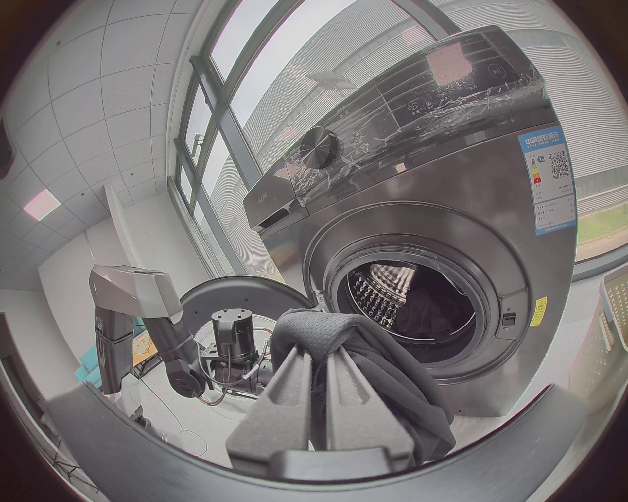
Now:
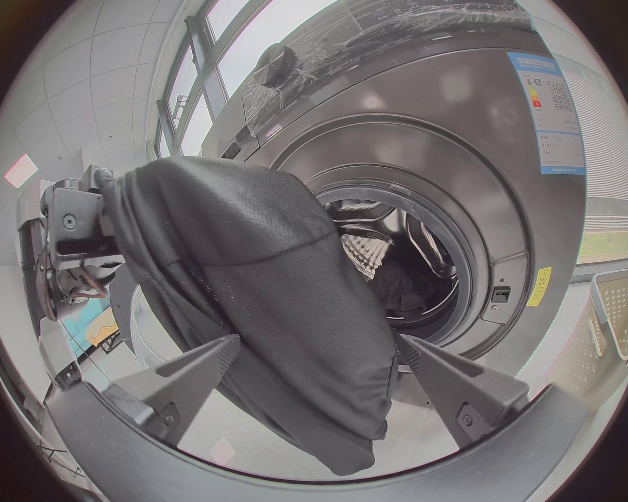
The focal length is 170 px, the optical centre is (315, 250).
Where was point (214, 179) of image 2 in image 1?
moved
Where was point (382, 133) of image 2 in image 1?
[414, 214]
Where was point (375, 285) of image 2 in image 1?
[407, 312]
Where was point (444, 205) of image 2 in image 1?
[461, 262]
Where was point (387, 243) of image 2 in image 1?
[412, 270]
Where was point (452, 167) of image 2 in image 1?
[467, 237]
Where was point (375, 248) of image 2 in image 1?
[403, 275]
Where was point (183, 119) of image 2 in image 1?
[202, 156]
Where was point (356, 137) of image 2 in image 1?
[393, 216]
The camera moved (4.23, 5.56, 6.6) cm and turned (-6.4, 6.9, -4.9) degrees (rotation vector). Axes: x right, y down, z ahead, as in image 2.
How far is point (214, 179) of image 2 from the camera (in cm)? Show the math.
In image 1: it moved, so can't triangulate
Depth by eye ≈ 8.0 cm
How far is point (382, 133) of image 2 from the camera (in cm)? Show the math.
In image 1: (414, 214)
Lens distortion: too large to triangulate
Depth by eye ≈ 14.0 cm
